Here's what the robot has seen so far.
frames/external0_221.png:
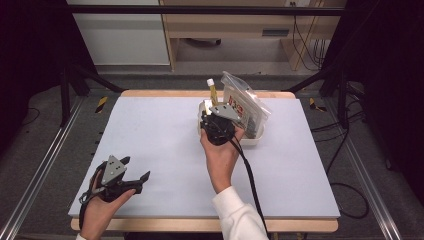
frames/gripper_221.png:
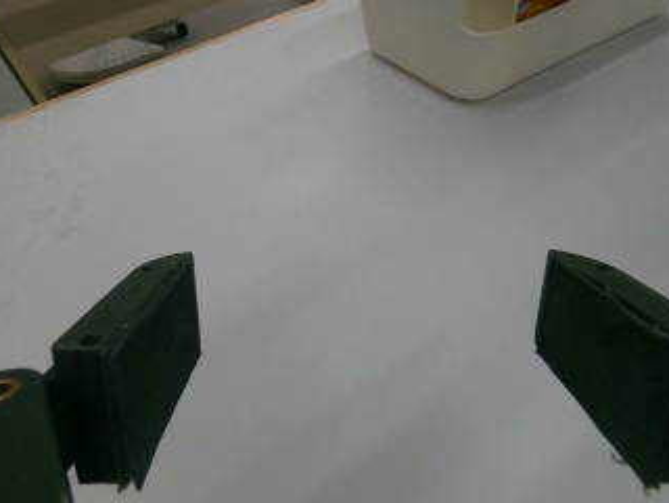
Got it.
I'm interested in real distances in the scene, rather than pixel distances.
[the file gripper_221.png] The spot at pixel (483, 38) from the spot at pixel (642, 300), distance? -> The 3D distance between the spot at pixel (483, 38) and the spot at pixel (642, 300) comes to 231 millimetres.
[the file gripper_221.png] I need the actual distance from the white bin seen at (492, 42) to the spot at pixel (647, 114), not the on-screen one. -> distance from the white bin seen at (492, 42) to the spot at pixel (647, 114) is roughly 104 millimetres
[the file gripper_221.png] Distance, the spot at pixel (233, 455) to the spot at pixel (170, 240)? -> The distance from the spot at pixel (233, 455) to the spot at pixel (170, 240) is 129 millimetres.
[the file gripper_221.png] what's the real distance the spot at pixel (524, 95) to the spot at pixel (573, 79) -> The Euclidean distance from the spot at pixel (524, 95) to the spot at pixel (573, 79) measures 40 millimetres.
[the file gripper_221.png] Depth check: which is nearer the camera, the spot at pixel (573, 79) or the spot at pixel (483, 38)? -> From the camera's viewpoint, the closer of the spot at pixel (573, 79) and the spot at pixel (483, 38) is the spot at pixel (483, 38).
